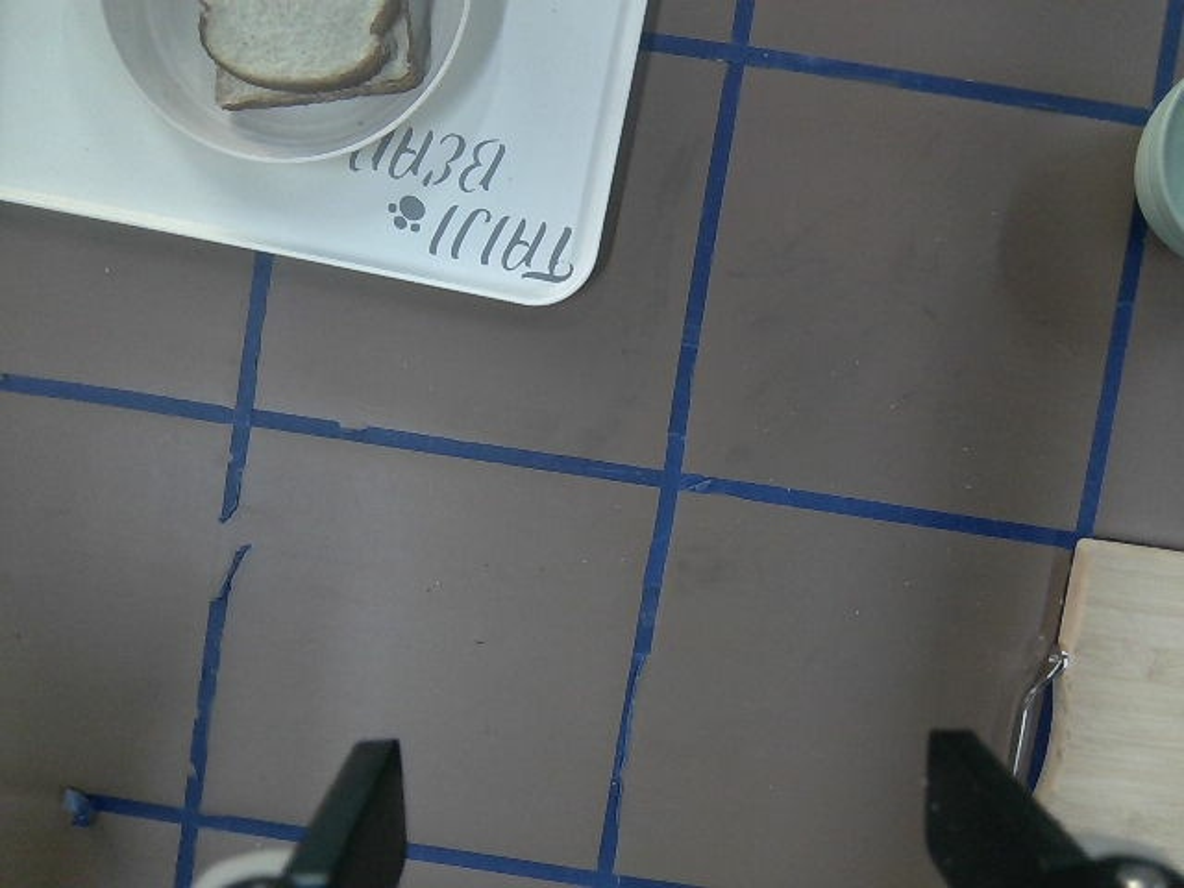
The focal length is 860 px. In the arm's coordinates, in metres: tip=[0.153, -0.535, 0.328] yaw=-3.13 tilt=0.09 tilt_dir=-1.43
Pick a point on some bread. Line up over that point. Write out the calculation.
Bread: at (278, 45)
Where the gripper would land: (626, 543)
Offset right in the image ≈ -0.176 m
Offset up in the image ≈ 0.268 m
Image right, in the arm's axes = (cos(yaw), sin(yaw)) = (cos(-3.13), sin(-3.13)) = (-1.000, -0.012)
Image up, in the arm's axes = (-sin(yaw), cos(yaw)) = (0.012, -1.000)
Move = offset right × image right + offset up × image up = -0.176 × (-1.000, -0.012) + 0.268 × (0.012, -1.000) = (0.179, -0.266) m
New position = tip + move = (0.153, -0.535) + (0.179, -0.266) = (0.332, -0.801) m
Distance to move = √(0.179² + (-0.266)²) = 0.321 m
Already lined up (within 0.02 m)? 0.321 ≥ 0.02, so no
